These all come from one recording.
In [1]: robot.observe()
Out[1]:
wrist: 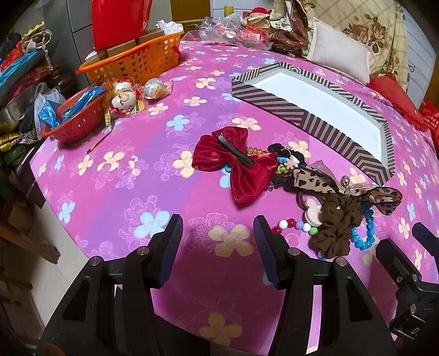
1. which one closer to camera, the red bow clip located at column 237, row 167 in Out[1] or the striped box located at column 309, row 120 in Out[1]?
red bow clip
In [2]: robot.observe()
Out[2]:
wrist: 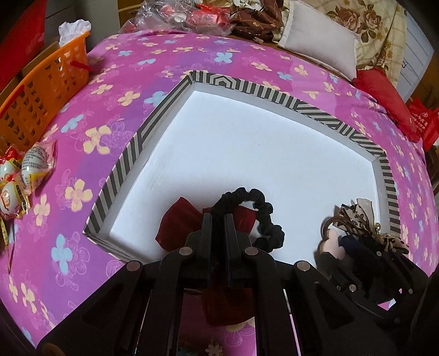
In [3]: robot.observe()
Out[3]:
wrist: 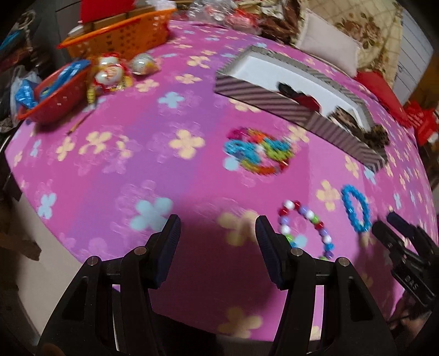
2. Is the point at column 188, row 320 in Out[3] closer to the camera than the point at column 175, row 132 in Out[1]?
Yes
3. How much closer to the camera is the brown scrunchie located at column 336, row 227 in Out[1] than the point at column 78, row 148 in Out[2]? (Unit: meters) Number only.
0.030
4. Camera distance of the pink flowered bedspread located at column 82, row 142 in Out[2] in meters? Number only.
0.163
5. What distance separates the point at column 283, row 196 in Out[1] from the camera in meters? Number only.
0.180
